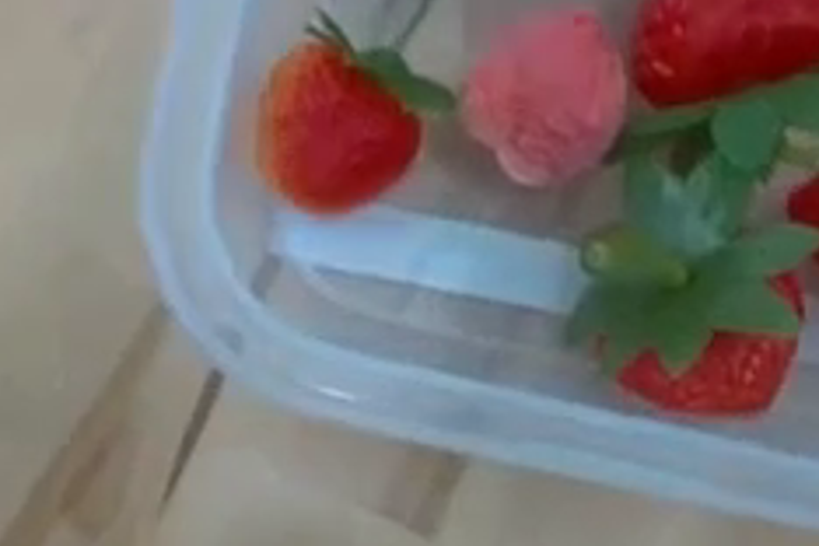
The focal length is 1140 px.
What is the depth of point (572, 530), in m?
0.196
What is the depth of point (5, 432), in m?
0.184
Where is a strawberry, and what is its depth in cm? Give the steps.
Pixel: (351, 103)
Edge pixels: (284, 198), (389, 49)
Apparent span = sqrt((389 - 284)^2 + (198 - 49)^2) = 182 px
True span: about 2.8 cm
Distance from the camera = focal length * true span / apparent span = 1140 * 2.8 / 182 = 17.5 cm
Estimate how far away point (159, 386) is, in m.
0.188
